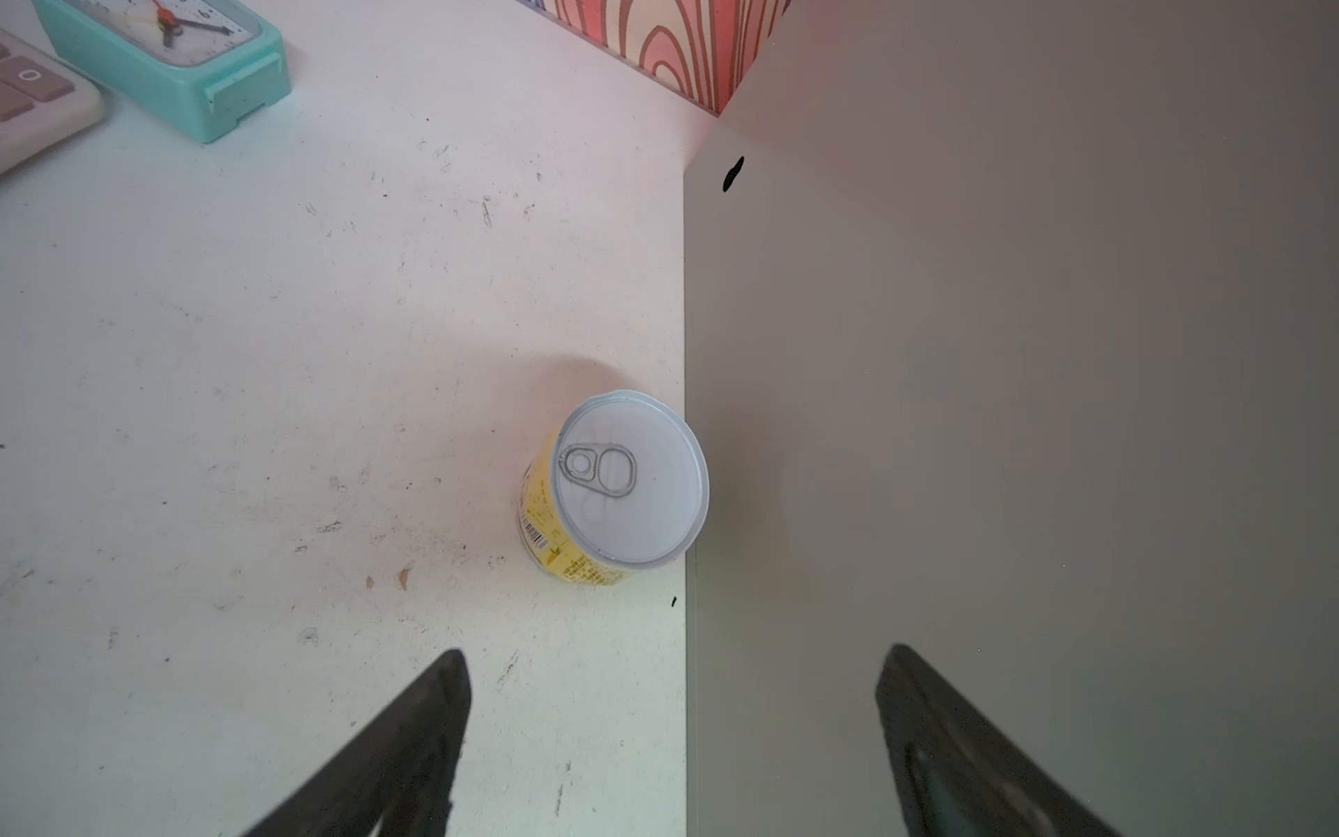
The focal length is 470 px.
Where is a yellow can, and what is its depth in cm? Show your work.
Position in the image: (616, 475)
Edge pixels: (578, 408), (641, 569)
Span in pixels = √((641 − 578)² + (569 − 408)²) = 173 px
True span ≈ 6.8 cm
Depth = focal length × true span ÷ span in pixels = 470 × 6.8 ÷ 173 = 18.5 cm
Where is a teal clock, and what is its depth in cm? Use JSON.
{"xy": [192, 56], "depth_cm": 20.7}
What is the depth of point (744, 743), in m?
0.20
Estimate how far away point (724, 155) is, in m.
0.33
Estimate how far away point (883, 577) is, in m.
0.16
